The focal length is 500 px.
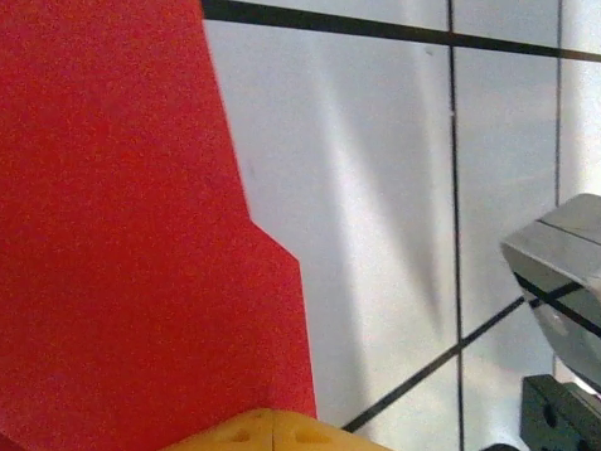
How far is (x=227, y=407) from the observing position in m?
0.092

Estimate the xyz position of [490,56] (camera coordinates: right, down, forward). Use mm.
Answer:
(65, -58, 179)

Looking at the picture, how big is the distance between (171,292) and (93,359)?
0.054 ft

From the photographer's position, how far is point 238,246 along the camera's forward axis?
93mm

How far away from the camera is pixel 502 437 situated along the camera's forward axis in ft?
0.688

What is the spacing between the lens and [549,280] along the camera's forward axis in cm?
11.1

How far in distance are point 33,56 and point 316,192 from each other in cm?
6.5

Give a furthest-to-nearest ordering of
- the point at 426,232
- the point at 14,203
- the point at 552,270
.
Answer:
1. the point at 426,232
2. the point at 552,270
3. the point at 14,203

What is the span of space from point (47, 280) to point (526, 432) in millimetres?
157

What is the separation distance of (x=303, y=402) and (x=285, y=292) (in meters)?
0.025

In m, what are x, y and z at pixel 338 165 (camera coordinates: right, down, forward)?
(0.009, -0.014, 0.121)

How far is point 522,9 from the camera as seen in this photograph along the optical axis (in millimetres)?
197

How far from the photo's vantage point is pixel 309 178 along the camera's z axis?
113mm

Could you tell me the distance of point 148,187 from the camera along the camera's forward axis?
0.261ft

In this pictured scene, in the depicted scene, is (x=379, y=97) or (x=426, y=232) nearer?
(x=379, y=97)

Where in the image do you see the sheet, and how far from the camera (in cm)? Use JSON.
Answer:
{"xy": [48, 202], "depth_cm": 6.8}

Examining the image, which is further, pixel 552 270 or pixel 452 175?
pixel 452 175

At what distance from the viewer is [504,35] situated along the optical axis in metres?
0.187
